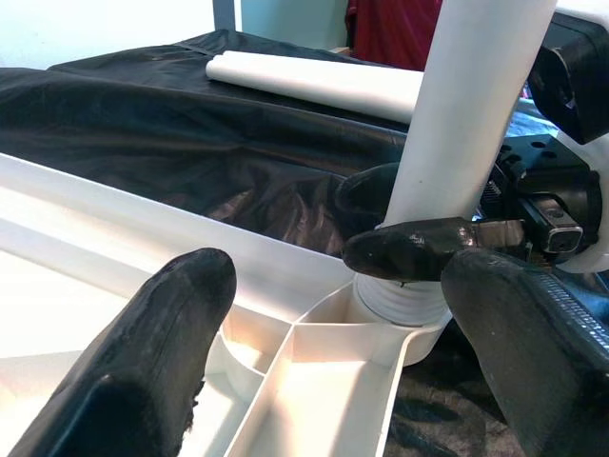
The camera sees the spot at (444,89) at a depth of 131 mm.
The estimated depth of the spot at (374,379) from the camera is 178 mm.
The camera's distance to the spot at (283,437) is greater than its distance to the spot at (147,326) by 94 mm.
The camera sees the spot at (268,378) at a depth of 160 mm.
